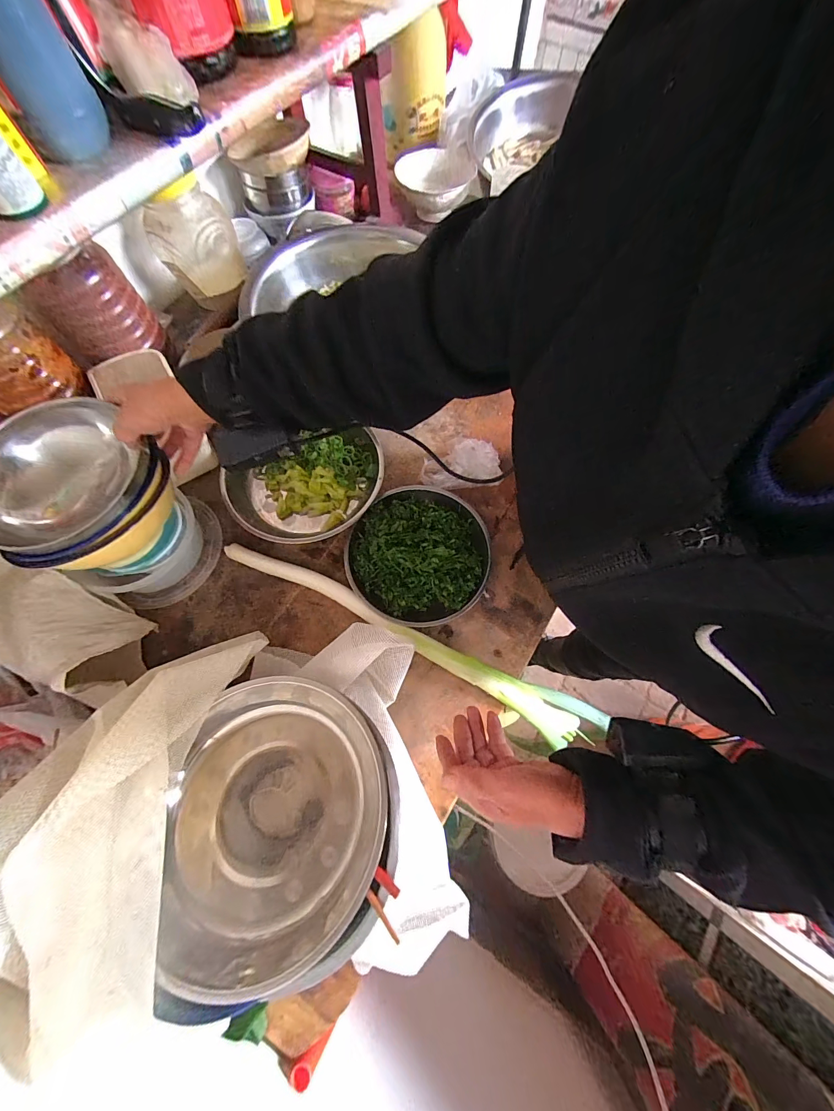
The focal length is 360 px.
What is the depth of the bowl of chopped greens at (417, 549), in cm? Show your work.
Opposite edges: (343, 557), (490, 557)
True size ≈ 20.4 cm
Size in pixels = 490 - 343 = 147 px
Depth = focal length · true size / size in pixels = 360 · 20.4 / 147 = 50.0 cm
